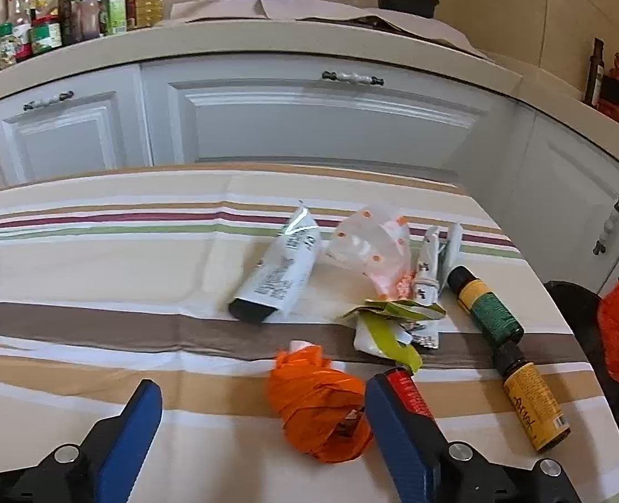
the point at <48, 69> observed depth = 44.5 cm
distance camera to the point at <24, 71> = 42.7 cm
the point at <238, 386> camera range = 16.1 cm
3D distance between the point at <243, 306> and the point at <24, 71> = 69.0 cm
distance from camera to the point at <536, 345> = 20.4 cm
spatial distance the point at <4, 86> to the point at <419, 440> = 82.9 cm
